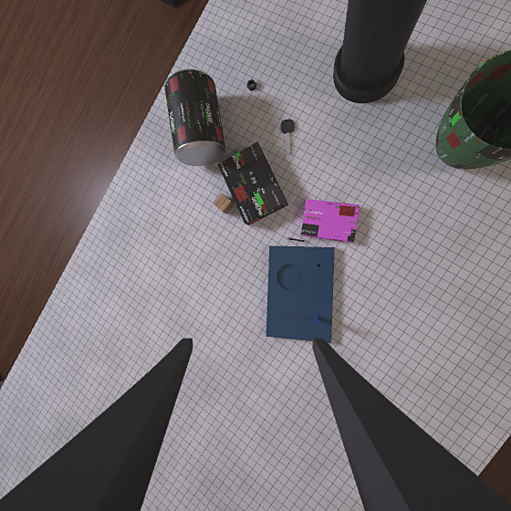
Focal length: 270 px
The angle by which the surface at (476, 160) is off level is 85°.
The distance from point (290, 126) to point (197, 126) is 13.7 cm.
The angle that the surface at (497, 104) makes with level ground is 76°.
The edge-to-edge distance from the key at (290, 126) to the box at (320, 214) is 7.6 cm.
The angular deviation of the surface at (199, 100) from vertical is 55°.
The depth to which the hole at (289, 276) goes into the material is 0.4 cm.
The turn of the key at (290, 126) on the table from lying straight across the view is 89°.
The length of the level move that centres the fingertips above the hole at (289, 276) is 2.1 cm.
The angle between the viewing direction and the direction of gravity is 13°.
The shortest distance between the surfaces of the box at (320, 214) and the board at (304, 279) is 1.0 cm.
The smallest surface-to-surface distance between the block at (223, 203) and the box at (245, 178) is 0.5 cm.
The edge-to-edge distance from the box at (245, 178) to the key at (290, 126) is 3.1 cm.
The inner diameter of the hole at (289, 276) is 3.7 cm.
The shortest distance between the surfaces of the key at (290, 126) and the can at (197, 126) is 8.6 cm.
